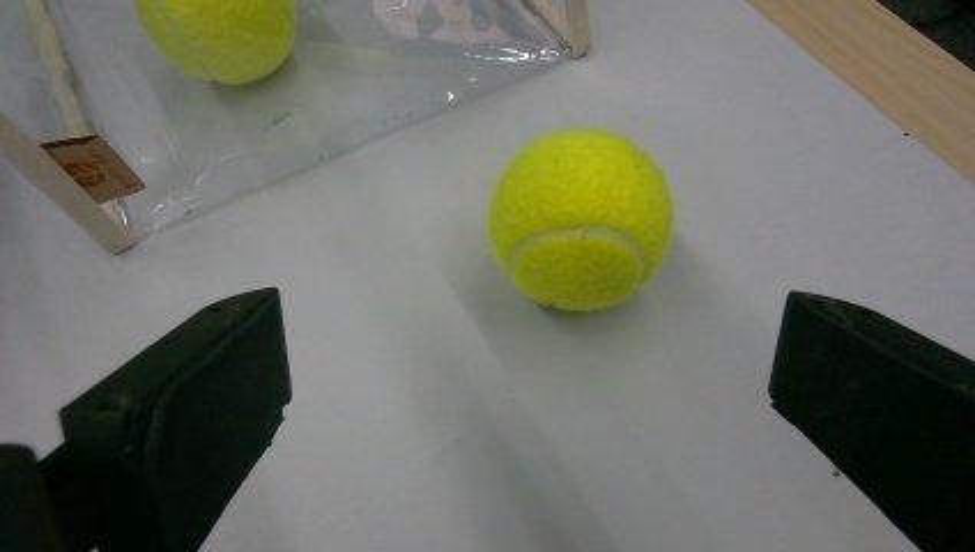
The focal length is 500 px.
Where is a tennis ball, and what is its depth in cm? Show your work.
Pixel: (580, 224)
Edge pixels: (516, 284), (644, 155)
Size in the image = sqrt((644 - 516)^2 + (284 - 155)^2) = 182 px
True size: about 6.2 cm
Depth = focal length * true size / size in the image = 500 * 6.2 / 182 = 17.0 cm
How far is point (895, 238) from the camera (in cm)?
22.2
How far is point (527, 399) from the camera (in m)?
0.19
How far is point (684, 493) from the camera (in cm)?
17.9
